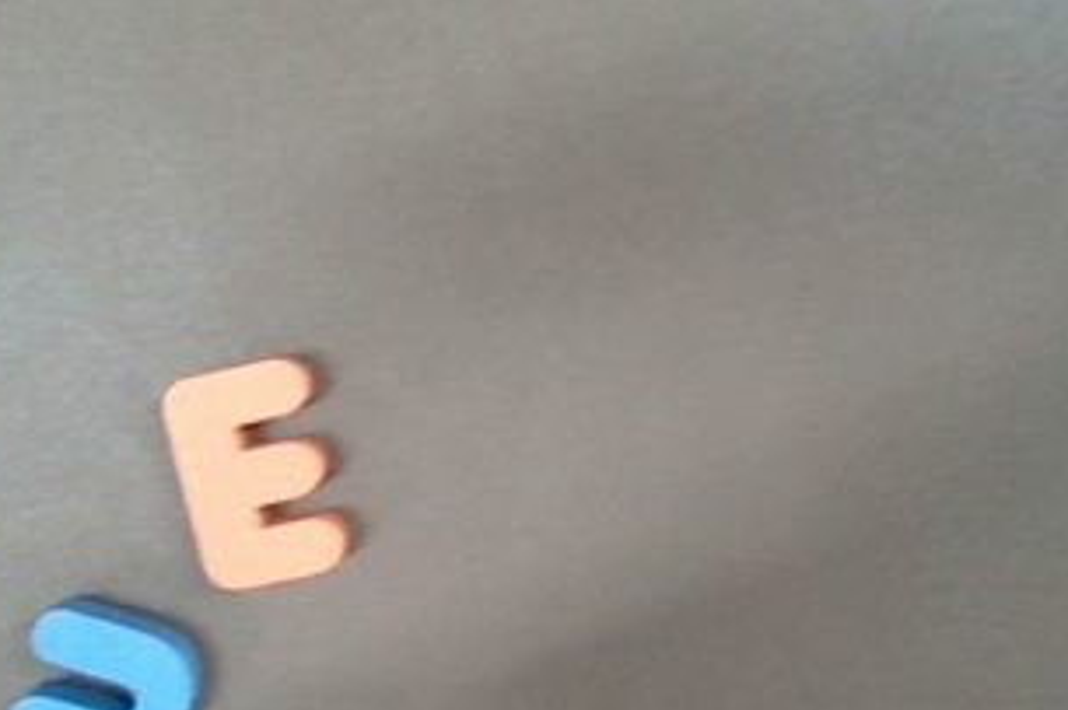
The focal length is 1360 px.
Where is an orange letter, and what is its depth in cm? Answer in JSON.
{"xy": [236, 473], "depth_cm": 19.4}
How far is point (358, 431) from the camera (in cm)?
20.2
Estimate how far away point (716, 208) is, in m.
0.20
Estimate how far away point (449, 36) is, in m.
0.20
